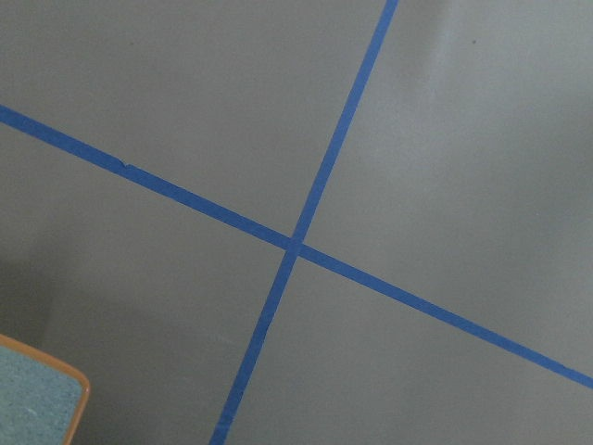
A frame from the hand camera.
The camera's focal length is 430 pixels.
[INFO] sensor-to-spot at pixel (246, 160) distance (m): 0.320
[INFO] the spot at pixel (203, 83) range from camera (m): 0.312
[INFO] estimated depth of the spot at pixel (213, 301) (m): 0.306
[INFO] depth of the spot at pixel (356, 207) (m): 0.350
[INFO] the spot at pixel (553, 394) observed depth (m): 0.411
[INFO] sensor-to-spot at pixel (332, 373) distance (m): 0.334
